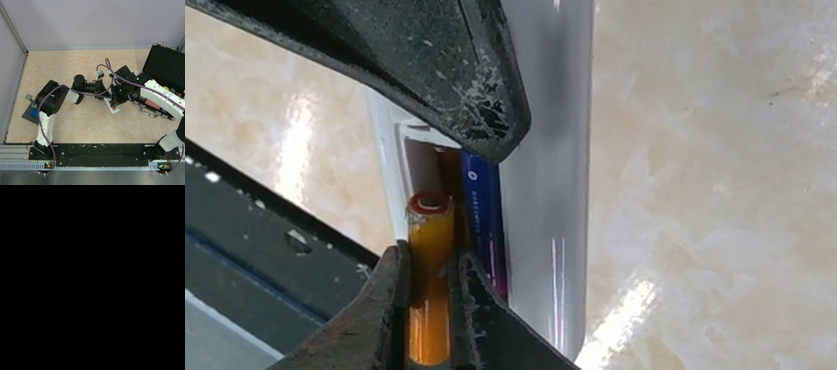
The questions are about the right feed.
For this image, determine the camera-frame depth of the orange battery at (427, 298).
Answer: roughly 13.8 centimeters
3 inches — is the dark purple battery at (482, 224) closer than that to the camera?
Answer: no
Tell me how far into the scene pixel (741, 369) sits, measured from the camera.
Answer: roughly 31.4 centimeters
